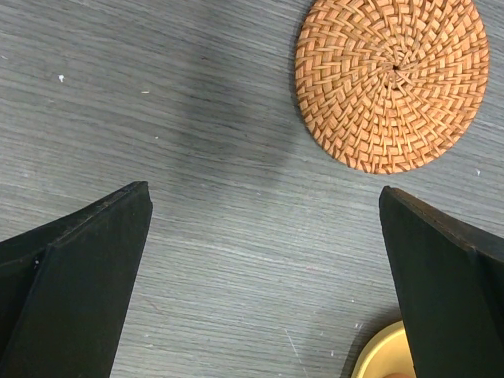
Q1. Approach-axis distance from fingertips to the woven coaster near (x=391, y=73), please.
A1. 7.3 cm ahead.

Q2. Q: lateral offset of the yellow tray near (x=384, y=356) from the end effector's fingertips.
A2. From here, 6.9 cm to the right.

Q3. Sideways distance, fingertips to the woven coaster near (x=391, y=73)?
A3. That's 6.3 cm to the right.

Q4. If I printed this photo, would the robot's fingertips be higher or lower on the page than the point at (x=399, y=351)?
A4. The robot's fingertips are higher in the photo.

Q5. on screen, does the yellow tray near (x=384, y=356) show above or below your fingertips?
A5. The yellow tray near (x=384, y=356) appears below the fingertips in the frame.

